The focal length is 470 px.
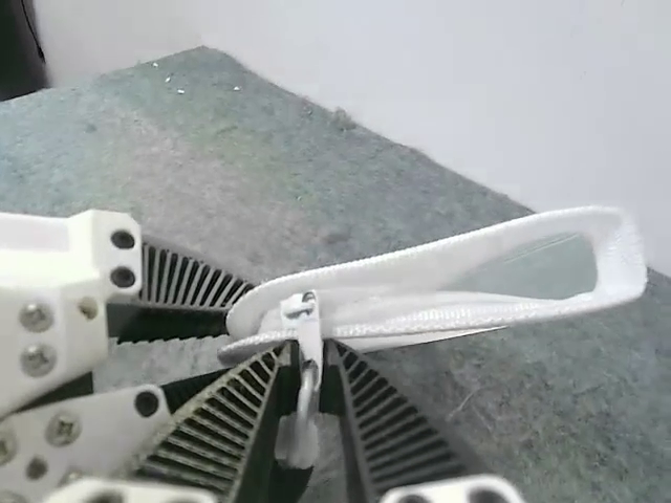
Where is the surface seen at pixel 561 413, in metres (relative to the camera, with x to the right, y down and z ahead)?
(0.132, 0.099, 0.291)

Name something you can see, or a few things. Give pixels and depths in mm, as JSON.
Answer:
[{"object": "zip slider", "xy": [301, 309], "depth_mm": 136}]

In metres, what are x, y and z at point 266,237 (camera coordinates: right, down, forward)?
(-0.062, -0.012, 0.373)

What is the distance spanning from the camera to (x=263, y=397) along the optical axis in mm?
104

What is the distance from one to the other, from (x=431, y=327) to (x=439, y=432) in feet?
0.161

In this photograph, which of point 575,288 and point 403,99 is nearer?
point 575,288

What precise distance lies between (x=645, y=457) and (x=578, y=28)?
0.307m

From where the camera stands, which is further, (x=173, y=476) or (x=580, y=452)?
(x=580, y=452)

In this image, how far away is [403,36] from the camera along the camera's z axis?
461 millimetres

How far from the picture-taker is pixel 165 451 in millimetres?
83

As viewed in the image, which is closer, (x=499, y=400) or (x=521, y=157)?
(x=499, y=400)

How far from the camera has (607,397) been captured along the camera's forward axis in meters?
0.304

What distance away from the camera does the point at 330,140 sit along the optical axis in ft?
1.600

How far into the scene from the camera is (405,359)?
313mm

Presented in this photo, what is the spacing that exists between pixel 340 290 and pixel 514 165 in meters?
0.370

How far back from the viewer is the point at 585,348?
1.096 ft

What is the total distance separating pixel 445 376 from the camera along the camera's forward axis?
0.995ft

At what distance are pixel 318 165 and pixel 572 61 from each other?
23.2 cm
